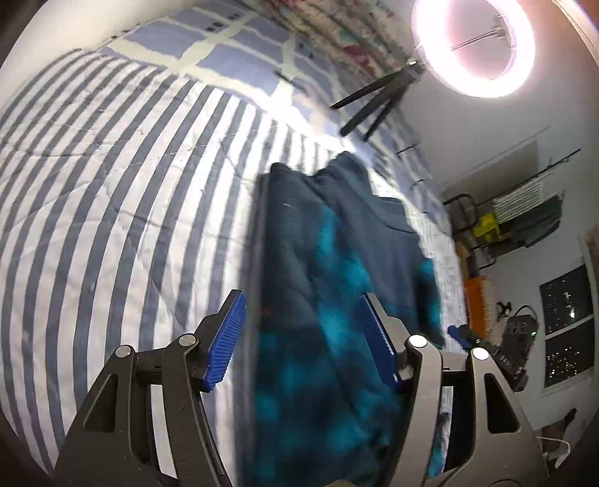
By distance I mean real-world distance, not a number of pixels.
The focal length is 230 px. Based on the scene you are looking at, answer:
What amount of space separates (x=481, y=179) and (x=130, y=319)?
8.713 ft

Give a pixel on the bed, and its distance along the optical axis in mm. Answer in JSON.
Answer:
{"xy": [112, 225], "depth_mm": 114}

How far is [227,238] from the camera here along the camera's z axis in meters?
0.165

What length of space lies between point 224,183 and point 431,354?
7.14 inches

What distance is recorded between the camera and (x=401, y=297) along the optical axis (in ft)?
0.873

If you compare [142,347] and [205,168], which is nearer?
[142,347]

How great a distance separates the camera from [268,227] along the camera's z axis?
0.608ft

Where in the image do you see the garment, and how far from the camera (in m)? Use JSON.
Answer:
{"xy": [330, 300], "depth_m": 0.188}

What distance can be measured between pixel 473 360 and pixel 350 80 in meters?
0.809

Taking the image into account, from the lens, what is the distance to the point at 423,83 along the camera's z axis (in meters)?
1.078

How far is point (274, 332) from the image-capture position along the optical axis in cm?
15.4

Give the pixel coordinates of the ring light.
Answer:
[474,49]

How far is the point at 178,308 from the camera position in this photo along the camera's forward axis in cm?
12.6

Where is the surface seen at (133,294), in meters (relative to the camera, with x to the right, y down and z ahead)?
(-0.101, 0.034, 0.110)

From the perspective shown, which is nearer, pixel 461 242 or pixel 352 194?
pixel 352 194

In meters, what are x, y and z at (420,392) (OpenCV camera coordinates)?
(0.035, 0.044, 0.049)

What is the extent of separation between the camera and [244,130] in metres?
0.217

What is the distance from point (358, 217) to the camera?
255 millimetres

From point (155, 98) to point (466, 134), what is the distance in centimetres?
205.8

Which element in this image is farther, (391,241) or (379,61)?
(379,61)
